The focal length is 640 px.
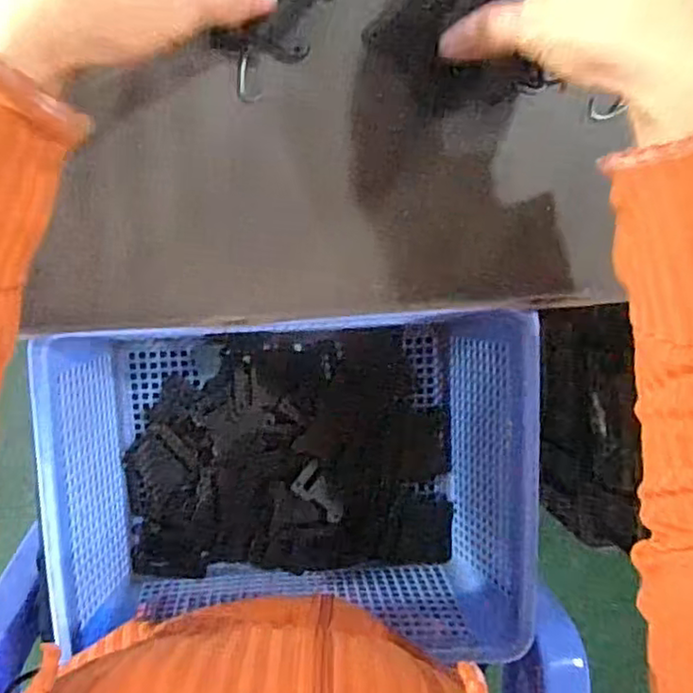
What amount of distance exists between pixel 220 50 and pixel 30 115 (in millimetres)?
124

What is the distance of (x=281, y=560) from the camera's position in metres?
0.485

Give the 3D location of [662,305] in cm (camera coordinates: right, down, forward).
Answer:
(12.9, -1.7, 27.8)

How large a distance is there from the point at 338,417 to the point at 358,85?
0.239 metres

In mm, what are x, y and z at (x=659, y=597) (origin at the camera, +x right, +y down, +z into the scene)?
(139, 112, 299)

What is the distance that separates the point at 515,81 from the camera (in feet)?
1.139

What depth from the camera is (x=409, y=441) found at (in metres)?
0.503

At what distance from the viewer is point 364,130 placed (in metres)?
0.341

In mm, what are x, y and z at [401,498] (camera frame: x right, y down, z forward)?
(42, 118, 504)

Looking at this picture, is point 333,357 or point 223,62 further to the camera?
point 333,357

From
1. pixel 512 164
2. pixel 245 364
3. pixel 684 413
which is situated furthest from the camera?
pixel 245 364

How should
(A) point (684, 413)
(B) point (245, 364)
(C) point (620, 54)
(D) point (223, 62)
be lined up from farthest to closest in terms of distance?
(B) point (245, 364), (D) point (223, 62), (A) point (684, 413), (C) point (620, 54)

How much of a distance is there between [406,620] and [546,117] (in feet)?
1.078

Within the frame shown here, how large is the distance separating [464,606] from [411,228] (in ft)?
0.900

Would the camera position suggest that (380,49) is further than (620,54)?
Yes

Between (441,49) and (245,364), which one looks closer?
(441,49)

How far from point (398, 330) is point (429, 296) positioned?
130 mm

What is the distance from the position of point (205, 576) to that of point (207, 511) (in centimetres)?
5.3

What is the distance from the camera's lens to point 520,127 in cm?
35.1

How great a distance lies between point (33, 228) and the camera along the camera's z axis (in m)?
0.255

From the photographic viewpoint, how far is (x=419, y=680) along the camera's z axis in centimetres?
27.0

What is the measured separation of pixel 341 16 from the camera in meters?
0.330

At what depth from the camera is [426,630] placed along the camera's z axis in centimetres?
43.6
